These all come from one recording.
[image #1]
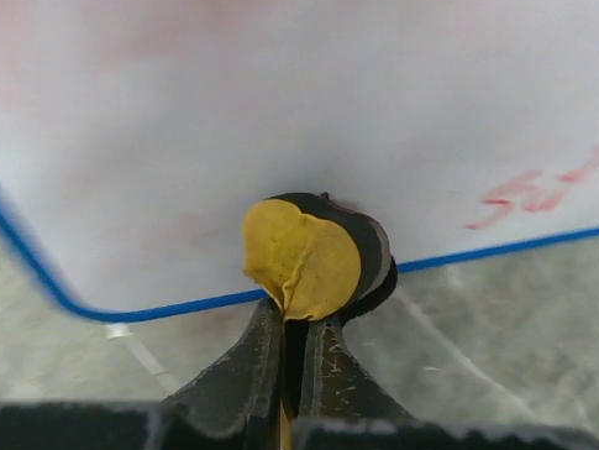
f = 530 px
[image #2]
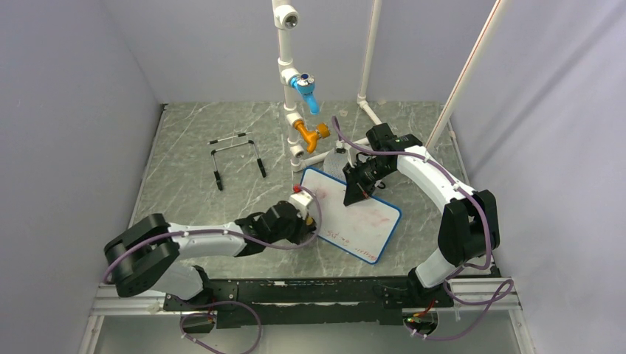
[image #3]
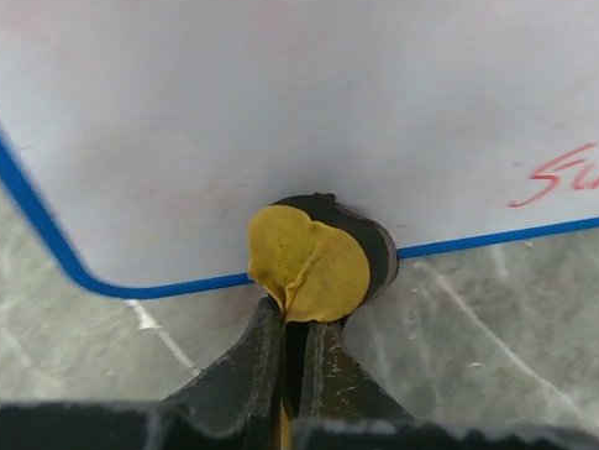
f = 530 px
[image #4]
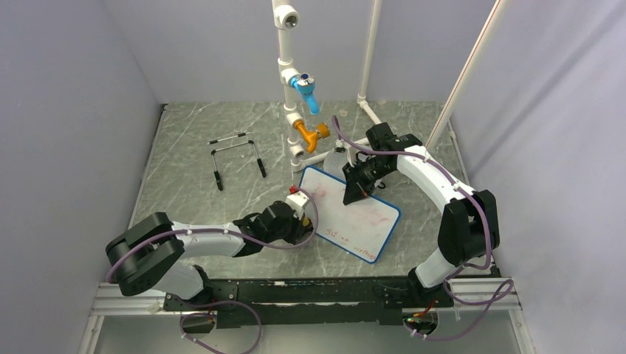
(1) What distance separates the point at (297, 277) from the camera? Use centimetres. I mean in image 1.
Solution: 12.5 centimeters.
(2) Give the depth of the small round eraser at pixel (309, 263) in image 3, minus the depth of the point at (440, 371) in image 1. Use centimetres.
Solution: -6.5 centimeters.
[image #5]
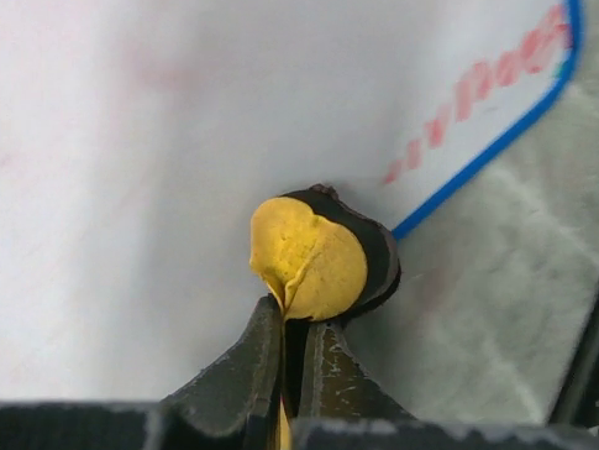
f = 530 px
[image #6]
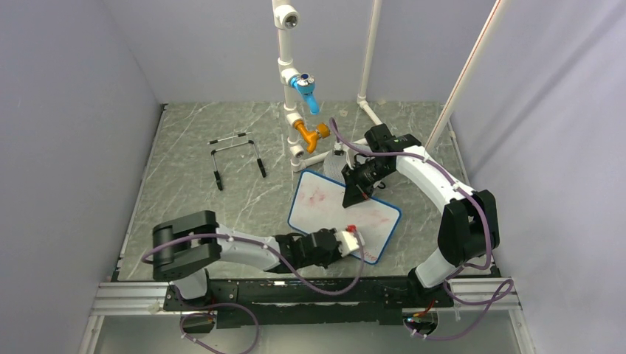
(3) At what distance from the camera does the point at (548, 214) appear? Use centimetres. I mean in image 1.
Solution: 18.1 centimeters.
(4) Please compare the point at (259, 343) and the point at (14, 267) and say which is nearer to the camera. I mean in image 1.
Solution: The point at (259, 343).
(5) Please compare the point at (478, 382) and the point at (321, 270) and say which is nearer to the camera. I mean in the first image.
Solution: The point at (321, 270).
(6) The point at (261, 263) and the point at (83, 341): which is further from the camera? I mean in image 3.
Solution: The point at (83, 341).
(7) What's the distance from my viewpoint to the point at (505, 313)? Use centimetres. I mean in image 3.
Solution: 17.7 centimeters.
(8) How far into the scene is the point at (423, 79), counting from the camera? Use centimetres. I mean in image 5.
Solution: 18.0 centimeters.
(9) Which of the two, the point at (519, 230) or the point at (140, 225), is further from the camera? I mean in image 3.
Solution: The point at (519, 230).
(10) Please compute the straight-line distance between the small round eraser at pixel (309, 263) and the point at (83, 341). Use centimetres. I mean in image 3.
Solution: 8.1 centimeters.
